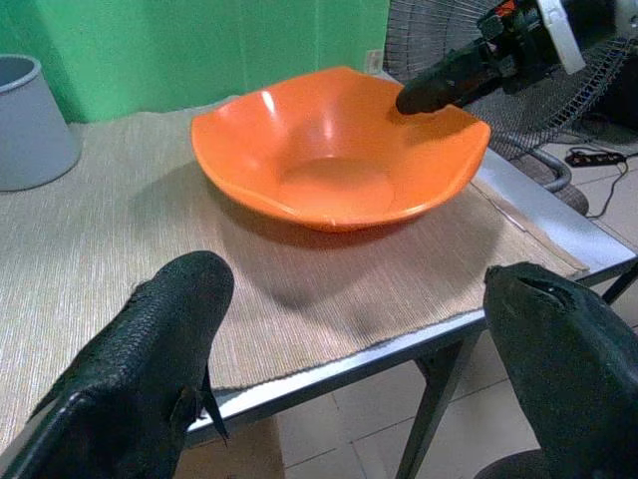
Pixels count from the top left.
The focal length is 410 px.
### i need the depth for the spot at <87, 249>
0.277m.

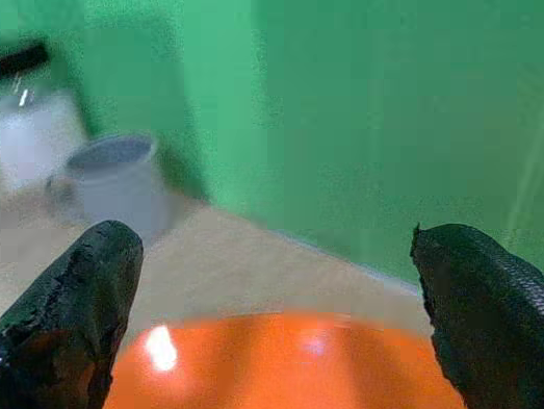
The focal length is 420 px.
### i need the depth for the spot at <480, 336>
0.076m.

